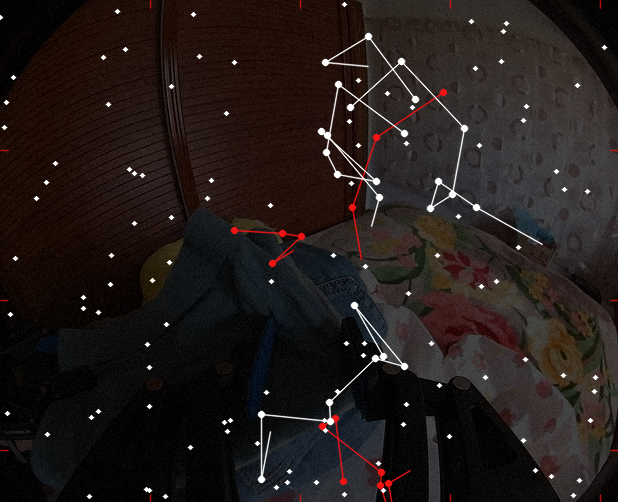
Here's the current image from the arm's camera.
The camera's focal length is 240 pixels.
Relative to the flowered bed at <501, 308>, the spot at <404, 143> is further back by eight hundred forty millimetres.
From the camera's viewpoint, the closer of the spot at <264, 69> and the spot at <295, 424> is the spot at <295, 424>.
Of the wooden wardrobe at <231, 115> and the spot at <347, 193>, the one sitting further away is the spot at <347, 193>.
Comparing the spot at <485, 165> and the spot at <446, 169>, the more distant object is the spot at <446, 169>.
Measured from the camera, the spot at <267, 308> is one hundred twenty-four millimetres away.
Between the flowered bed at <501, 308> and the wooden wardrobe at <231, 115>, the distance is one thousand forty-three millimetres.
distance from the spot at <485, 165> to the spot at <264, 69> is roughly one thousand two hundred eighty-four millimetres
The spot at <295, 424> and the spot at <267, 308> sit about sixty-one millimetres from each other.
